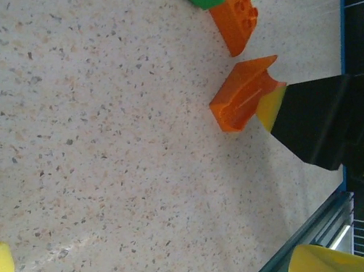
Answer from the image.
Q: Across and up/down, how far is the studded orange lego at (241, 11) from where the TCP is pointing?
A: right: 72 millimeters; up: 74 millimeters
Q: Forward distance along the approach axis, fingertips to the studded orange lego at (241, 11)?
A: ~191 millimeters
